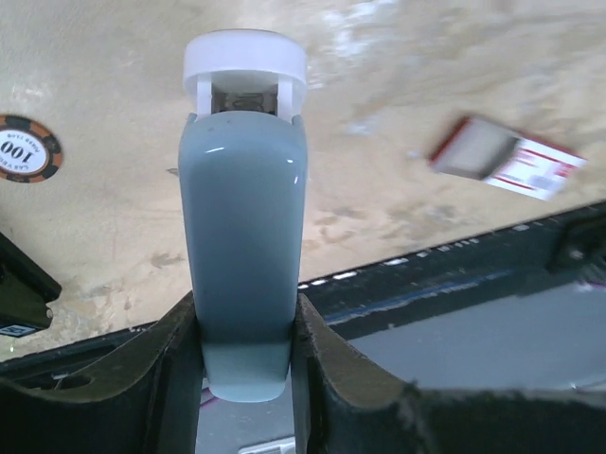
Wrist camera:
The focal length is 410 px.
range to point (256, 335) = 11.5 centimeters
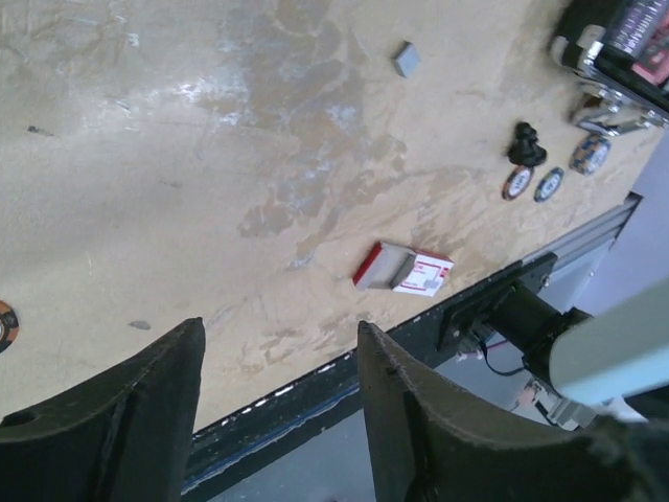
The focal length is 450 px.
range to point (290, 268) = 30.4 centimeters
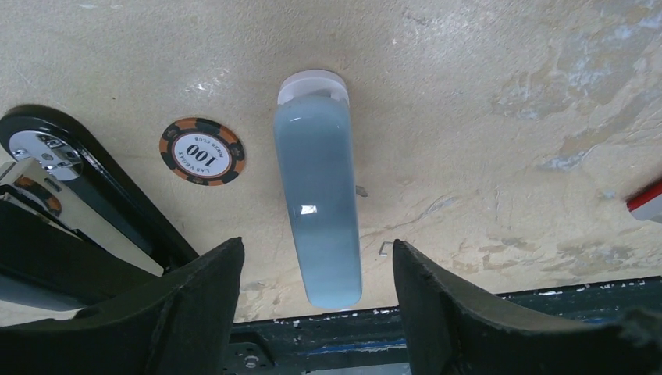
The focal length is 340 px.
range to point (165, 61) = 13.4 centimeters
